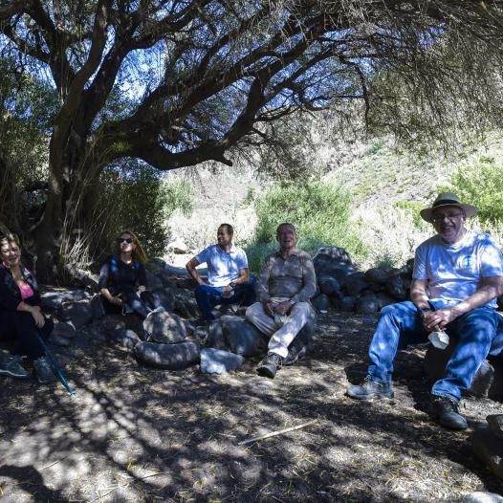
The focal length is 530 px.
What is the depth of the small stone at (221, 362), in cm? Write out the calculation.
Endpoints: (199, 358), (243, 362)
Real size ≈ 36.9 cm
Size in pixels = √((243 − 199)² + (362 − 358)²) = 44 px
Distance from the camera = focal length × real size ÷ size in pixels = 530 × 36.9 ÷ 44 = 444.5 cm
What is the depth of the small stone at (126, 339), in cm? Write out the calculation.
Endpoints: (117, 329), (135, 347)
Real size ≈ 24.5 cm
Size in pixels = √((135 − 117)² + (347 − 329)²) = 25 px
Distance from the camera = focal length × real size ÷ size in pixels = 530 × 24.5 ÷ 25 = 519.4 cm
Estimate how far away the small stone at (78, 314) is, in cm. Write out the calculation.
Endpoints: (64, 314), (92, 314)
Real size ≈ 28.6 cm
Size in pixels = 92 − 64 = 28 px
Distance from the camera = focal length × real size ÷ size in pixels = 530 × 28.6 ÷ 28 = 541.4 cm
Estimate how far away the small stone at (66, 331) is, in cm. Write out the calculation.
Endpoints: (52, 331), (78, 331)
Real size ≈ 24.2 cm
Size in pixels = 78 − 52 = 26 px
Distance from the camera = focal length × real size ÷ size in pixels = 530 × 24.2 ÷ 26 = 493.3 cm
